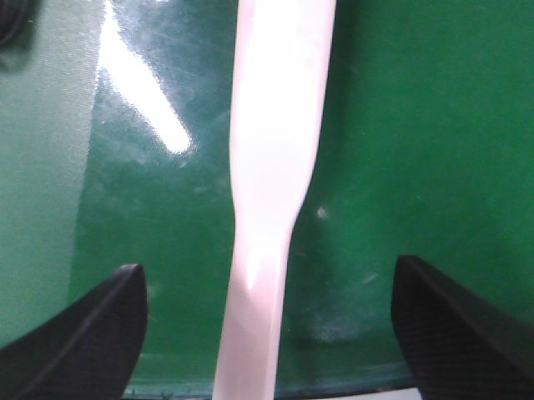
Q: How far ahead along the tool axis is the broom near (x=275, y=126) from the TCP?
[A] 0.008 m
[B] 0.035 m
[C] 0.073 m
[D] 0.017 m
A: [C]
